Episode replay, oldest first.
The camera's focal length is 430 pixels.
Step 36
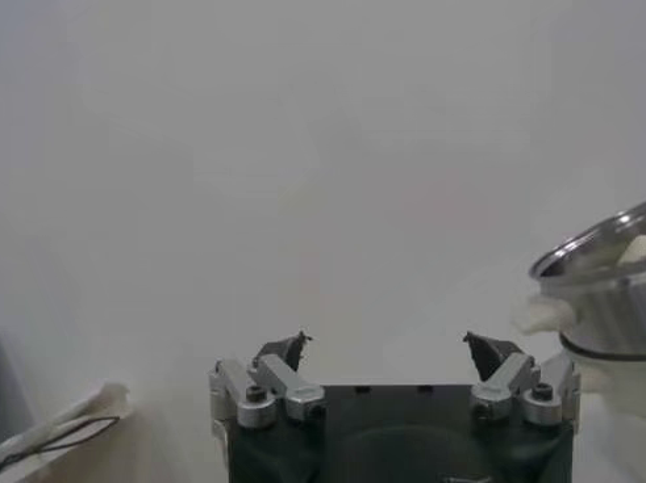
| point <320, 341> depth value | 70.8 cm |
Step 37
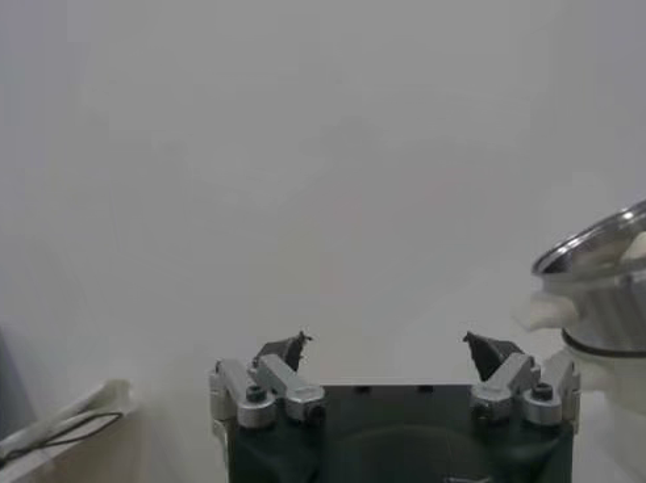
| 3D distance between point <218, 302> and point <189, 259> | 8.7 cm |
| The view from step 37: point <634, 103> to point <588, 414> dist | 47.5 cm |
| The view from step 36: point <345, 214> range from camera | 69.4 cm |
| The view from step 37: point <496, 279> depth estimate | 66.5 cm |
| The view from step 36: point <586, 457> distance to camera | 44.9 cm |
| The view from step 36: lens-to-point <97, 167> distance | 75.5 cm |
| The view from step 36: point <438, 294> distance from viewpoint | 67.9 cm |
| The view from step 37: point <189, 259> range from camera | 73.5 cm |
